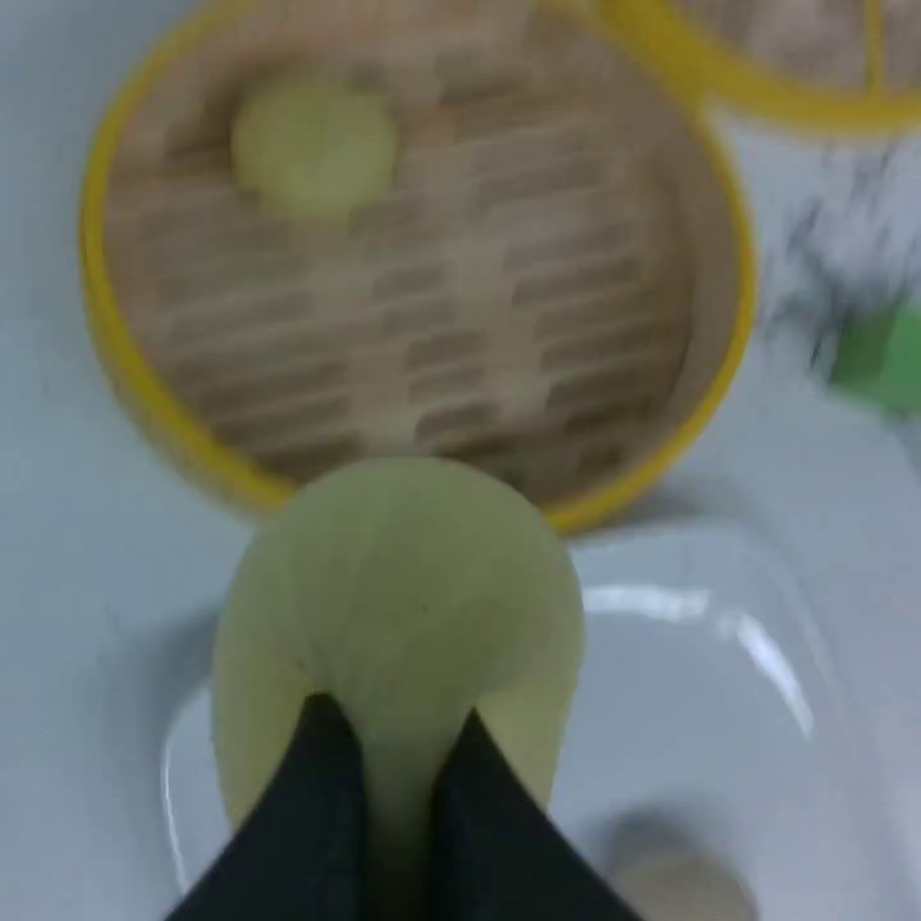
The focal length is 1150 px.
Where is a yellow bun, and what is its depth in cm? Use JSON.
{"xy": [312, 138], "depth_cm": 41.0}
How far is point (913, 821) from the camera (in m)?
0.426
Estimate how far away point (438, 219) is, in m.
0.407
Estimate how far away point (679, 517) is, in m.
0.432
